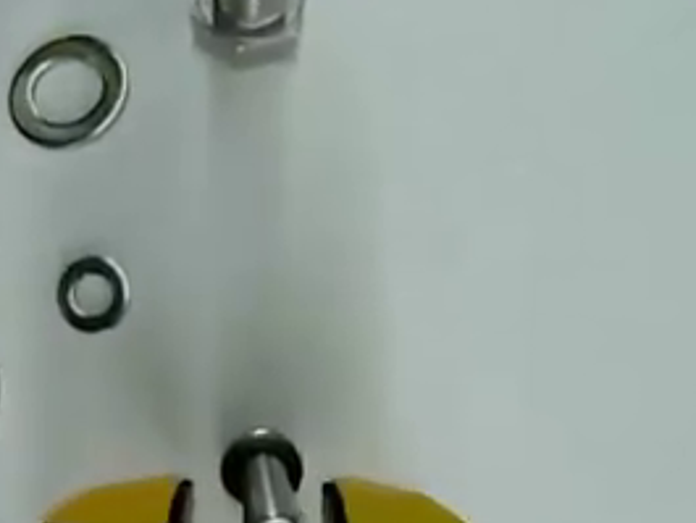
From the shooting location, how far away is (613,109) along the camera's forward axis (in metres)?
0.166

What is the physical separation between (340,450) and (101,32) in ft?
0.433

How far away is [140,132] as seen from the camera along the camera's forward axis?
0.448 ft

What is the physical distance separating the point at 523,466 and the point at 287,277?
83mm

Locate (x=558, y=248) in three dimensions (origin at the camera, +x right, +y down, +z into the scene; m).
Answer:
(0.061, -0.003, 0.153)

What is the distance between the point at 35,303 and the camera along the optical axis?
0.124 meters

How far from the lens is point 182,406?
0.418 ft

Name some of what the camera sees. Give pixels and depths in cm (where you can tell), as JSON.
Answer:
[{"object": "small bolt", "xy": [269, 498]}, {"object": "tabletop", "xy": [610, 177], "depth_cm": 16.1}]

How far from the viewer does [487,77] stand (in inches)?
6.24

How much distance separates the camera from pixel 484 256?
5.83 inches

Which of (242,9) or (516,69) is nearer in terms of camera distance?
(242,9)

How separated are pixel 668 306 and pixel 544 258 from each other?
51 mm

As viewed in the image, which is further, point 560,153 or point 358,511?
point 560,153

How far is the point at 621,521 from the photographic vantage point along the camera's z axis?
144 millimetres

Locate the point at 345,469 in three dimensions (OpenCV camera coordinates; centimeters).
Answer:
(0.1, 5.1, 13.2)

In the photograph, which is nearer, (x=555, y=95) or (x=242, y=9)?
(x=242, y=9)

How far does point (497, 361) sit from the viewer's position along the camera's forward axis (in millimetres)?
144

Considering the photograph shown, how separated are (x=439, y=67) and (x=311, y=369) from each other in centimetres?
9.3
